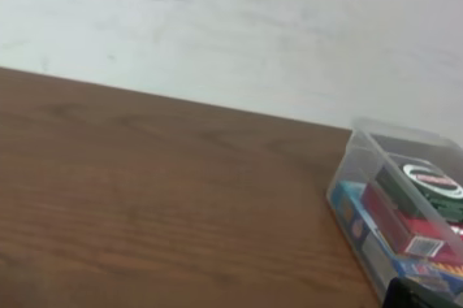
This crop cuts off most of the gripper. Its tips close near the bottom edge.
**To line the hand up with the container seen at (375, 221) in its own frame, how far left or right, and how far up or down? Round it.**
right: 0.20 m / down: 0.17 m

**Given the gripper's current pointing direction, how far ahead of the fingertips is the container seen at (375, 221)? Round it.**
roughly 0.26 m

